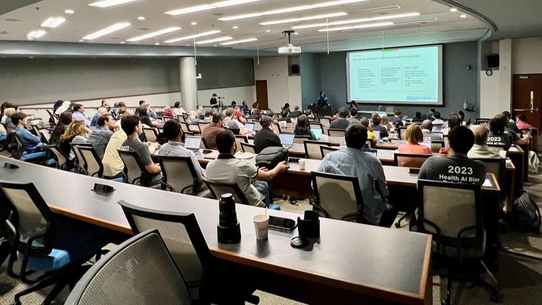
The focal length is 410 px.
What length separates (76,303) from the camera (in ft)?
3.45

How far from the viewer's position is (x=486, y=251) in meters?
3.25

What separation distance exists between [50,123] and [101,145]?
6076 mm

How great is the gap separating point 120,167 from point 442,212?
11.2 feet

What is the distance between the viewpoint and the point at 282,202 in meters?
5.39

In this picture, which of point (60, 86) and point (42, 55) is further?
point (60, 86)

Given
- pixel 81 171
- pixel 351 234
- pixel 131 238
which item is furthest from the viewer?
pixel 81 171

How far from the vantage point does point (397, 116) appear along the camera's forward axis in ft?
35.3

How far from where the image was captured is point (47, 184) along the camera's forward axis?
3244 mm

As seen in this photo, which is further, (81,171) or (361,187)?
(81,171)

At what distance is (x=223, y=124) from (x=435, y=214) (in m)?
4.19

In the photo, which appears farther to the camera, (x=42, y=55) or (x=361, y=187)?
(x=42, y=55)

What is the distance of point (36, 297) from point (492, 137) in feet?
16.6

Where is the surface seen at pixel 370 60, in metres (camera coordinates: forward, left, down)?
(16.39, -4.02, -3.73)

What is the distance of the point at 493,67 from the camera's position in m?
12.4

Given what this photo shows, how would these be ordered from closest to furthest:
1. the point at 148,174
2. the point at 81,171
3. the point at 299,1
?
1. the point at 148,174
2. the point at 81,171
3. the point at 299,1

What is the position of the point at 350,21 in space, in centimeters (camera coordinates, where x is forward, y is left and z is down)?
(901, -175, -291)

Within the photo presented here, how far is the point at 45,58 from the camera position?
12805 mm

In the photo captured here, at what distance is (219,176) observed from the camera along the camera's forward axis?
3068 mm

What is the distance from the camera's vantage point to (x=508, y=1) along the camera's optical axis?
5500 millimetres

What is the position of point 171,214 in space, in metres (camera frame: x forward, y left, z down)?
(1.70, 0.42, 0.26)

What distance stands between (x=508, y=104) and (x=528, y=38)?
194cm

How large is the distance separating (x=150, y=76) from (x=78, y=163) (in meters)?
11.5
